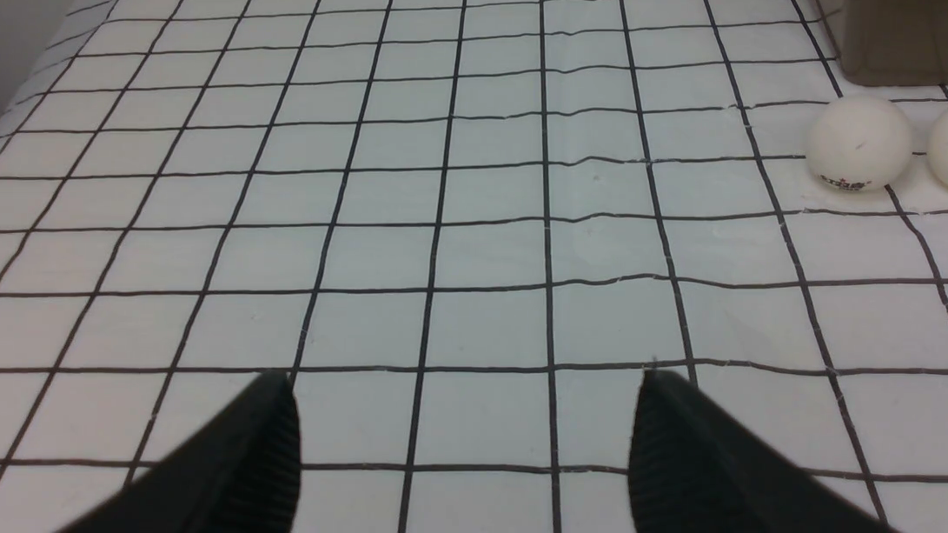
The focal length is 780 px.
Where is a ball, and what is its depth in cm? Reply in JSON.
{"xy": [859, 134], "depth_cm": 31.3}
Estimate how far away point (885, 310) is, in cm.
28.6
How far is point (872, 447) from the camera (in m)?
0.248
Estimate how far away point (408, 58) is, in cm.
44.9
